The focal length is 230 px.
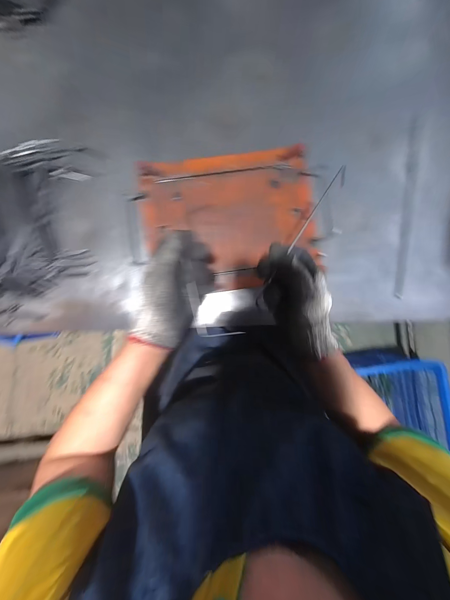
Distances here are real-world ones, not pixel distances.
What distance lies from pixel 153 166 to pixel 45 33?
35.4 cm

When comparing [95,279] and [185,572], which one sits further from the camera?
[95,279]

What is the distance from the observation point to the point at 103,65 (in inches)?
17.05

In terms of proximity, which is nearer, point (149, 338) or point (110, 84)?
point (149, 338)

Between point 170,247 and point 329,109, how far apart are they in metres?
0.456

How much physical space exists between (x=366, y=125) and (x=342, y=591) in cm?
64.2

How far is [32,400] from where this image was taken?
106.6 cm

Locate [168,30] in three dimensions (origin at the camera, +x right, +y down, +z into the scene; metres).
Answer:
(-0.103, -0.493, 0.419)

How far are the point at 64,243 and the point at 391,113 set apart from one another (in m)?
0.665

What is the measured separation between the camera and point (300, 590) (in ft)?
0.488

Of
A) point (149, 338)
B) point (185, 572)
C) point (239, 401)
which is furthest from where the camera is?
point (239, 401)

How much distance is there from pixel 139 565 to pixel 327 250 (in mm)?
482

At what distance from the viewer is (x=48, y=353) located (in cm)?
109.7

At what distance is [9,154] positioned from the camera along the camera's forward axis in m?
0.397

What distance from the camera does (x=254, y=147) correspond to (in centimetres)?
46.8

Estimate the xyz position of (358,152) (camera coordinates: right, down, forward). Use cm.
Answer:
(26.0, -28.8, 44.7)

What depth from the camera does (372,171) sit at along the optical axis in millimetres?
442

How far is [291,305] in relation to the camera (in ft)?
0.918

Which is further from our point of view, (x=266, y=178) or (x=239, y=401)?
(x=266, y=178)

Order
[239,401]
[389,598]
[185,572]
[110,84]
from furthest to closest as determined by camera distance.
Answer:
1. [110,84]
2. [239,401]
3. [185,572]
4. [389,598]

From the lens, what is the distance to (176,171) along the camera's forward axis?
1.356ft

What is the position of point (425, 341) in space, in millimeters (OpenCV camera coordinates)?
(1117, 231, 1278)

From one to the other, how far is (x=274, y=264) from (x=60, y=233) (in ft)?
1.261
